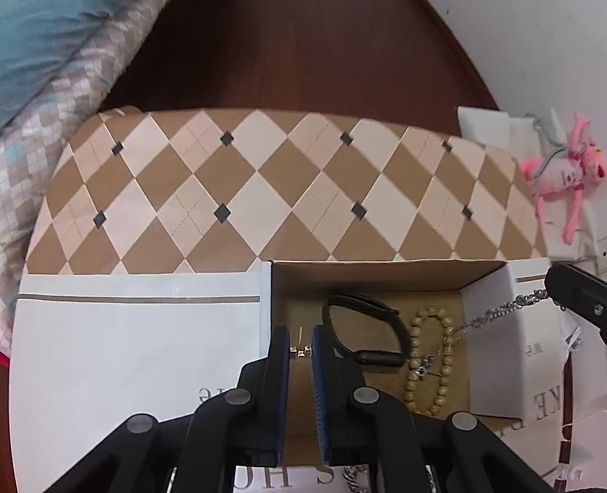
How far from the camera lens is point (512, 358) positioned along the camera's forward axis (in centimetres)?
18.5

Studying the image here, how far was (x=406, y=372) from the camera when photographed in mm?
233

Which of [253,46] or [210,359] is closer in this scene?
[210,359]

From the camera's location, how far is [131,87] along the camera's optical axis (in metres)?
0.907

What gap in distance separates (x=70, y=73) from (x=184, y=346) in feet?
1.388

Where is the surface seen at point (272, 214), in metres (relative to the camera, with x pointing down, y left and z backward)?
(-0.028, 0.027, -0.274)

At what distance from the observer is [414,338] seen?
0.239 m

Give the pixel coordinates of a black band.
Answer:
[365,330]

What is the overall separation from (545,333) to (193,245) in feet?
1.195

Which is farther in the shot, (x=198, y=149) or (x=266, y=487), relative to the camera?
(x=198, y=149)

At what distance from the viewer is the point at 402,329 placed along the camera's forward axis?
0.227 m

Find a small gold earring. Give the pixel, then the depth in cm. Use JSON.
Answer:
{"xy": [299, 351], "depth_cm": 22.9}

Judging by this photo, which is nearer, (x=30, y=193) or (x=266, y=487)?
(x=266, y=487)

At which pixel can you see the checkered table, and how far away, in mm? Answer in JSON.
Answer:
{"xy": [275, 190], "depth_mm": 283}

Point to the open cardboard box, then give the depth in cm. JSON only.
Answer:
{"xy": [378, 270], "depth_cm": 20.4}

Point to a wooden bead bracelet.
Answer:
[425,366]

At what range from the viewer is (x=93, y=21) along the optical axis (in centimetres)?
30.2

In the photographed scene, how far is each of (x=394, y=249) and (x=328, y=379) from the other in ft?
0.673

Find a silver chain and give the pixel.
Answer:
(492, 314)

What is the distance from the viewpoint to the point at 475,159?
330mm

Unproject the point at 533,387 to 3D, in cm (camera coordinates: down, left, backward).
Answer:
(14.2, -23.5, -23.7)

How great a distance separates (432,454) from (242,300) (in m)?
0.200

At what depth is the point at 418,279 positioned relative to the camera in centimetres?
22.9
